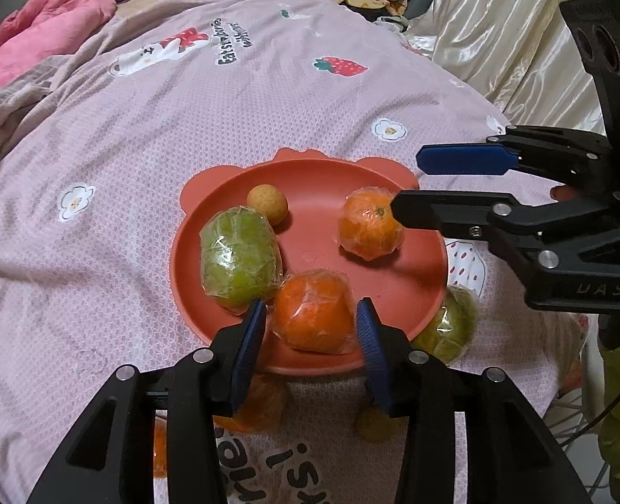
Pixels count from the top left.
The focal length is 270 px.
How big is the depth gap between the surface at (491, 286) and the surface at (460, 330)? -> The surface at (491, 286) sits 4.4 cm further back.
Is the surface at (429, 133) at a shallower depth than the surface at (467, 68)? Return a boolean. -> true
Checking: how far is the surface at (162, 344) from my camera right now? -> I'd say 12.1 cm.
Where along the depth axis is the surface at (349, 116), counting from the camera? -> The surface at (349, 116) sits about 22.0 cm away.
